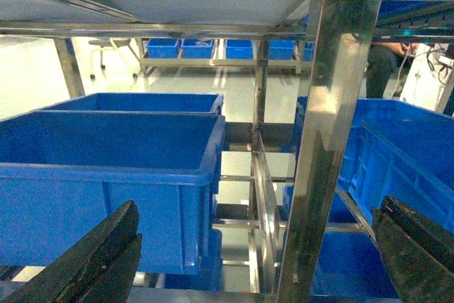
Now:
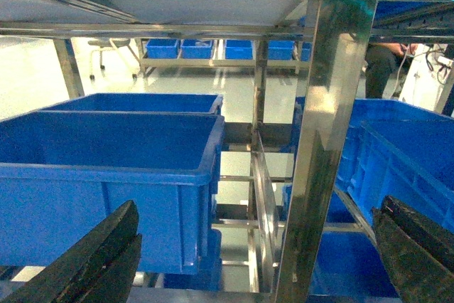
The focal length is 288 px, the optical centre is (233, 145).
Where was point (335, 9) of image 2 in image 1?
[338, 9]
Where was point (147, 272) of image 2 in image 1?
[147, 272]
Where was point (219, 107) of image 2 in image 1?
[219, 107]
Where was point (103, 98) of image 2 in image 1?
[103, 98]
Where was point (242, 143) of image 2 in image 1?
[243, 143]
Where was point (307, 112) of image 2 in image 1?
[309, 112]
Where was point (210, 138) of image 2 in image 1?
[211, 138]
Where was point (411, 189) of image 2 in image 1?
[413, 189]
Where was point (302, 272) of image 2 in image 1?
[303, 273]
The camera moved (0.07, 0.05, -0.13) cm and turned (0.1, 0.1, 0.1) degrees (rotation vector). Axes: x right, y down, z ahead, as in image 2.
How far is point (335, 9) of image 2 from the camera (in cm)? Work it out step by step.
Match in image 1: (338, 9)
Lens distortion: small
Without the rotation = (338, 9) rotated by (-0.1, -0.1, -0.1) degrees = (337, 10)
Shift in x = 337 - 335 = 2 px, too small to triangulate
Depth ≈ 17.8 cm
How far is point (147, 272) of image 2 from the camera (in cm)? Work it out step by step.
Match in image 1: (147, 272)
Lens distortion: small
Without the rotation = (147, 272) rotated by (-0.1, -0.1, -0.1) degrees = (147, 273)
Shift in y = 273 - 272 = 1 px, too small to triangulate
Depth ≈ 44.0 cm
